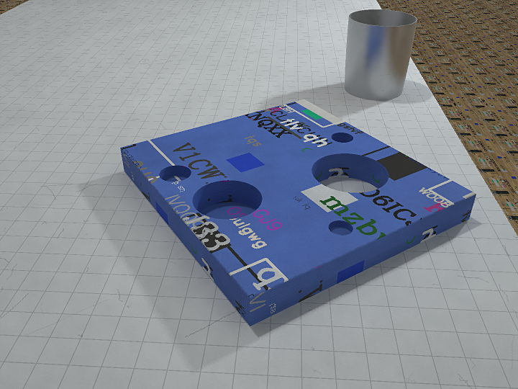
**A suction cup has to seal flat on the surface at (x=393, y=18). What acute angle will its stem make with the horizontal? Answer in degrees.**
0 degrees

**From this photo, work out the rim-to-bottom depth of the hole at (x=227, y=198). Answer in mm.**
18 millimetres

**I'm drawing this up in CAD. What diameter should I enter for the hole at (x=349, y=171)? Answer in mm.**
53 millimetres

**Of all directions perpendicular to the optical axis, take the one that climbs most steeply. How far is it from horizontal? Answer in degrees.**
57 degrees

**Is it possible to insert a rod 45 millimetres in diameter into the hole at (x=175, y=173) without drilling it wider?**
no

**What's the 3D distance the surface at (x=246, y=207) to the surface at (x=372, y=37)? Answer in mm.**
232 millimetres

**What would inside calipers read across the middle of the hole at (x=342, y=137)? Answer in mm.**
17 millimetres

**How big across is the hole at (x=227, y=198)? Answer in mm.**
44 millimetres

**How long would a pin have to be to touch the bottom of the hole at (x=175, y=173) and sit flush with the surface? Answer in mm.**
8 millimetres

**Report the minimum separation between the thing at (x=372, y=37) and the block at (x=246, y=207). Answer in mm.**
78 millimetres

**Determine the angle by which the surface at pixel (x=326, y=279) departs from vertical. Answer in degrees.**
0 degrees

